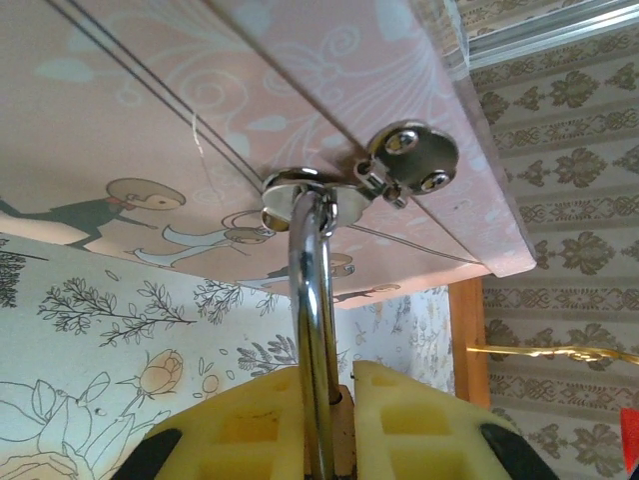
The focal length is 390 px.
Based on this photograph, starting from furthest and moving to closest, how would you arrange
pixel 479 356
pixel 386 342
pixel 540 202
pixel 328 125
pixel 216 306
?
pixel 540 202, pixel 479 356, pixel 386 342, pixel 216 306, pixel 328 125

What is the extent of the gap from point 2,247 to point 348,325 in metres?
0.209

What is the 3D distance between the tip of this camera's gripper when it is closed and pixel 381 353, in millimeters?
239

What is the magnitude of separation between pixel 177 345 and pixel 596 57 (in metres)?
0.792

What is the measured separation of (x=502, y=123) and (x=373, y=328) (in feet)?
1.867

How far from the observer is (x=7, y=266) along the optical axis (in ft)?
0.369

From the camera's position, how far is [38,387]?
4.61 inches

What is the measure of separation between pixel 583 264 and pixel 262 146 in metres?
0.677

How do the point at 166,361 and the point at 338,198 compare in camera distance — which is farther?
the point at 166,361

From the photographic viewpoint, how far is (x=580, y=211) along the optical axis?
615 millimetres

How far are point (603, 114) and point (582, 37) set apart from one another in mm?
148

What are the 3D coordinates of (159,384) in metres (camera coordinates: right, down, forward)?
(-0.064, 0.056, 0.151)

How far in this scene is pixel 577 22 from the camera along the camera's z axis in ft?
2.125

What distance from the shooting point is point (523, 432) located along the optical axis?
60.2cm

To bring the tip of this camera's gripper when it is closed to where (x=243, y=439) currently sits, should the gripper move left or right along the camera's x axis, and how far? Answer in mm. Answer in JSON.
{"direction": "left", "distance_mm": 16}

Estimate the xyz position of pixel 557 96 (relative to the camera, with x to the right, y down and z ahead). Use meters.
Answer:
(0.406, -0.249, 0.667)

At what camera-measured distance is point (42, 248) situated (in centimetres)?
12.0

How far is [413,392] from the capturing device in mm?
75

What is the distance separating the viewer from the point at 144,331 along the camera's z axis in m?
0.147

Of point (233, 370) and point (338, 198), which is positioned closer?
point (338, 198)

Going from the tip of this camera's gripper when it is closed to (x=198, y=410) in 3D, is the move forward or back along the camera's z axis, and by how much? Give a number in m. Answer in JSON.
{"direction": "back", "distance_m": 0.023}

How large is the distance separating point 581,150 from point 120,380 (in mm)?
727

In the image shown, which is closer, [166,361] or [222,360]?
[166,361]

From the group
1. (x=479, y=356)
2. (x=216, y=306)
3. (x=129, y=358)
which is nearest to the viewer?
(x=129, y=358)

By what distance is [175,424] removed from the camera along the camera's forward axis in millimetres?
66

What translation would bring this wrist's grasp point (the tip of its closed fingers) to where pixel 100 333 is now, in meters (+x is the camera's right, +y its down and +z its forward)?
(-0.079, -0.002, 0.040)

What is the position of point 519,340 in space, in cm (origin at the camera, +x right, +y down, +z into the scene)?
(31.8, 16.1, 62.5)
